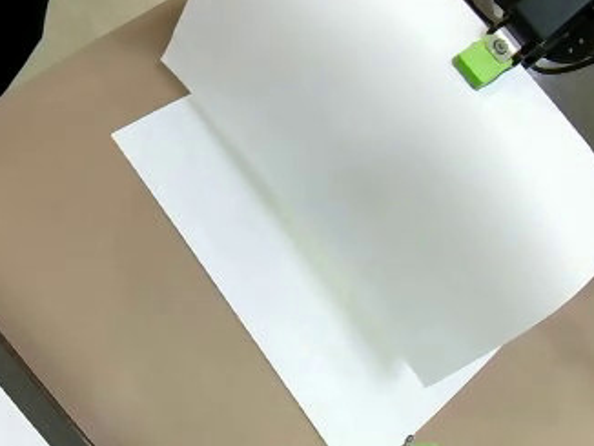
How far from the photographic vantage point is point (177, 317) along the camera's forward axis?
41.5cm

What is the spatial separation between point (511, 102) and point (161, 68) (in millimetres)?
255

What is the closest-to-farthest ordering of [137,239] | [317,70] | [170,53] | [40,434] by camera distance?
[40,434], [317,70], [137,239], [170,53]

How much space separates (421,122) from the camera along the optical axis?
372 mm

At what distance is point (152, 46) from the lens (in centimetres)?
48.0

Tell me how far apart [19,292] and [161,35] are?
228 millimetres

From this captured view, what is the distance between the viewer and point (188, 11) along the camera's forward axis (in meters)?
0.43

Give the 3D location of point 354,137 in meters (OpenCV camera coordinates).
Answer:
(0.036, -0.052, 0.400)

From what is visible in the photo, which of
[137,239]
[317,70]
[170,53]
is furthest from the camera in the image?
[170,53]

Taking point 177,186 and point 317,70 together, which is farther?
point 177,186

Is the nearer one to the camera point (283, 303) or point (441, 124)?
point (441, 124)

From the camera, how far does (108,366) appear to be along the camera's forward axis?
38.5 centimetres

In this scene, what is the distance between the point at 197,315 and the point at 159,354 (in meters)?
0.04

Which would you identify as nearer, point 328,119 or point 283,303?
point 328,119

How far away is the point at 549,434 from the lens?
50.8 cm

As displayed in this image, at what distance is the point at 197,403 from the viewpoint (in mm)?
401

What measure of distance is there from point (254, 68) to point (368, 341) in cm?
20.6

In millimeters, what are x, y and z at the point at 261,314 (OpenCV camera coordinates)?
(-23, 61, 439)

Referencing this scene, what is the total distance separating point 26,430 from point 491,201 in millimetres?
300

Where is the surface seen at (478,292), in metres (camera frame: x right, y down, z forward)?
(0.112, 0.041, 0.392)

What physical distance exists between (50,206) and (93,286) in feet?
0.20

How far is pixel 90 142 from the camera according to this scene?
432 millimetres

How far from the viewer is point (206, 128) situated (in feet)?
1.55
